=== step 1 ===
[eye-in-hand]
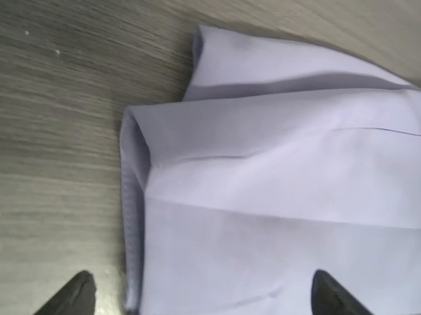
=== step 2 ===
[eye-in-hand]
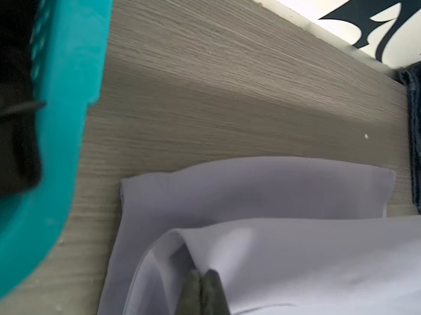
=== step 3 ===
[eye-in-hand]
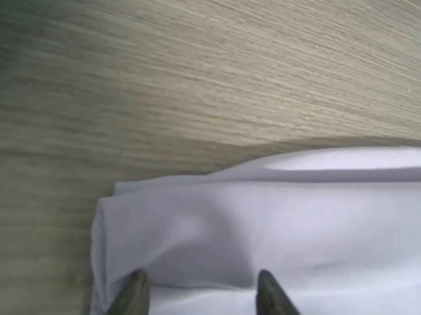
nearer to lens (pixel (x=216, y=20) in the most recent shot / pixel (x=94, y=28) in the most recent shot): Pixel (x=94, y=28) in the most recent shot.
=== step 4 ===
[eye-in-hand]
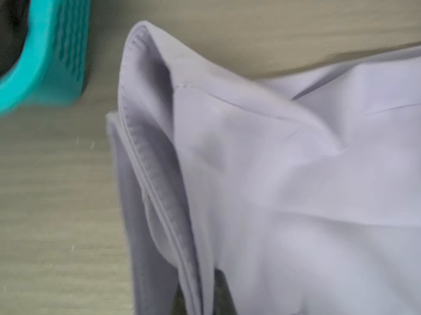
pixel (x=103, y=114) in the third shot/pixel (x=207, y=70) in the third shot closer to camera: Pixel (x=103, y=114) in the third shot.
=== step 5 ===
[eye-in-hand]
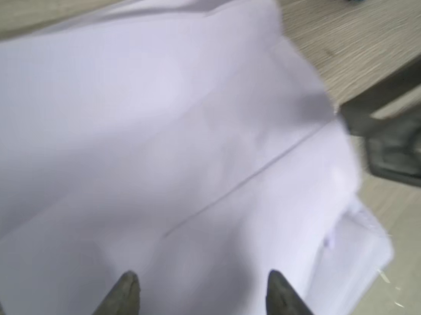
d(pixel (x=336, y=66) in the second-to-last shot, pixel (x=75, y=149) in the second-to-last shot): 9.5 in.
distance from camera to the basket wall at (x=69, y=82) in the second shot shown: 3.0 in.
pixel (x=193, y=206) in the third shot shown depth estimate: 4.4 in.
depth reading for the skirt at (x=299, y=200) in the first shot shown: 7.5 in.
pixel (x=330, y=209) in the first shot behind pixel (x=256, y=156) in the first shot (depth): 2.1 in.
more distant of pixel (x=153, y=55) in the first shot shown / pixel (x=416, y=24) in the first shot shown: Pixel (x=416, y=24) in the first shot shown.
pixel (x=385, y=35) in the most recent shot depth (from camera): 12.4 in.
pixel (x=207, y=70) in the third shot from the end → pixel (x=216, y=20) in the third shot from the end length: 1.0 in.
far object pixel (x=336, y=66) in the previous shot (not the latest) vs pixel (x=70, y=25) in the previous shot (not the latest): Pixel (x=336, y=66) in the previous shot (not the latest).
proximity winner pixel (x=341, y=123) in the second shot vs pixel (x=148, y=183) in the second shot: Pixel (x=148, y=183) in the second shot.
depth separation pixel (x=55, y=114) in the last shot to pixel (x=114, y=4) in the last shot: 1.7 in.
